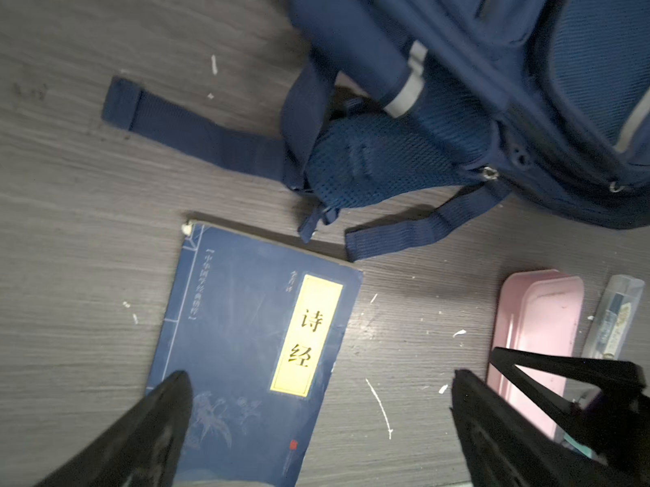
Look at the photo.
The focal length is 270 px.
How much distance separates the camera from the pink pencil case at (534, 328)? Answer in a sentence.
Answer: Its depth is about 27.4 cm.
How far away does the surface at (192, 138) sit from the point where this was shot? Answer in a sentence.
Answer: Its depth is about 16.9 cm.
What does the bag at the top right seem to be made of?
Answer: Woven fabric and mesh
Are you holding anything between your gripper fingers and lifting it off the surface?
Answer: No, your gripper isn't holding anything.
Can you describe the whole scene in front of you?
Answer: A grey wood-grain surface with small white specks on it holds a blue book with a yellow title label. A navy bag with loose straps lies at the top right, and a pink case sits beside a clear container on the right. Your black gripper fingers reach in from the lower edge.
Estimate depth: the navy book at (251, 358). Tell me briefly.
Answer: Roughly 19.7 cm.
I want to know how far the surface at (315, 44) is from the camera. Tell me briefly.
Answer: 15.5 cm from the camera.
